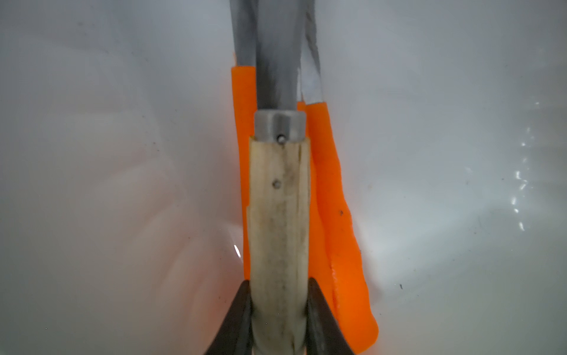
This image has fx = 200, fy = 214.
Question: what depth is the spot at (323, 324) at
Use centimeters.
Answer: 6.7

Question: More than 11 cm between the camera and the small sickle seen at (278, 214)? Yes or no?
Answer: No.

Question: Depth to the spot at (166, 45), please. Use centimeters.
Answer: 8.4

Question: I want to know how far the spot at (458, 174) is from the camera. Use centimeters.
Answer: 12.9

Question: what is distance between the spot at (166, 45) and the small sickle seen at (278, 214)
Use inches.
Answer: 3.2

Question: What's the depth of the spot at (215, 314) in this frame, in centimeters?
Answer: 13.1

